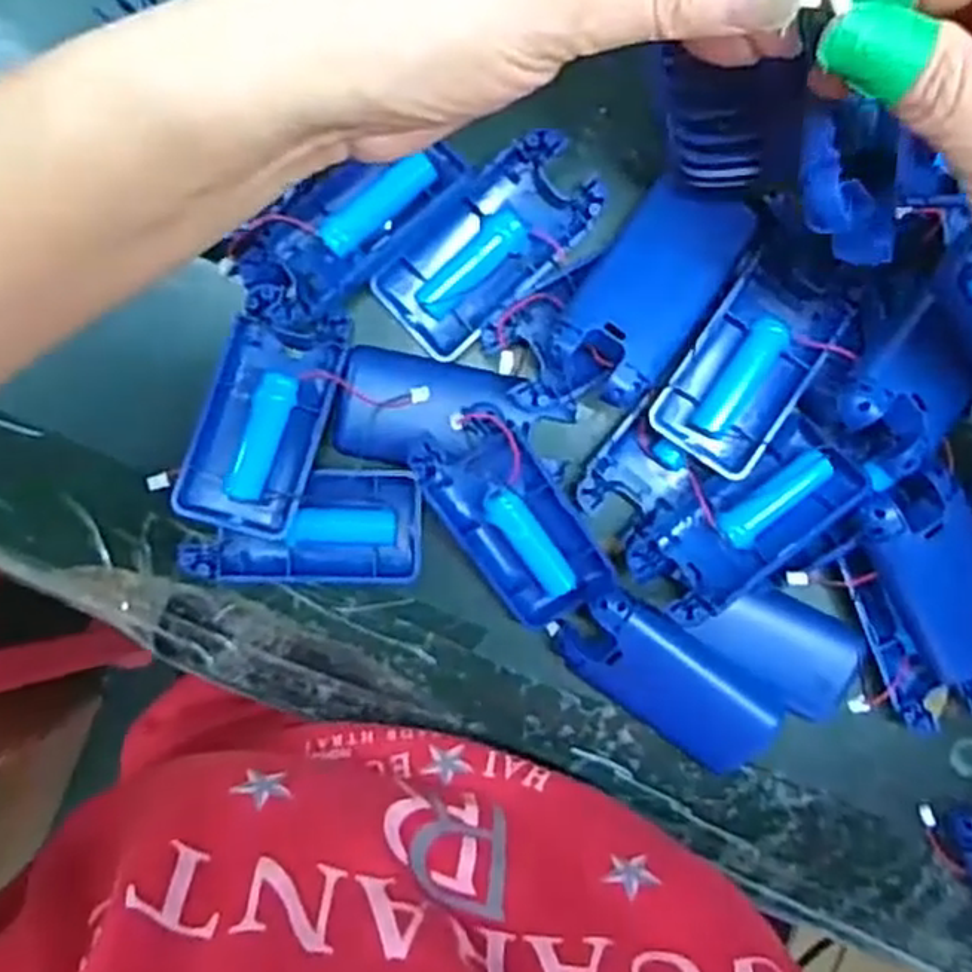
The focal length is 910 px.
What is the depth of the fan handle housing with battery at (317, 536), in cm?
37.0
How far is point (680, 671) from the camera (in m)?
0.37
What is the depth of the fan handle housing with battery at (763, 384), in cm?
36.5
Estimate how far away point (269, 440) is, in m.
0.34
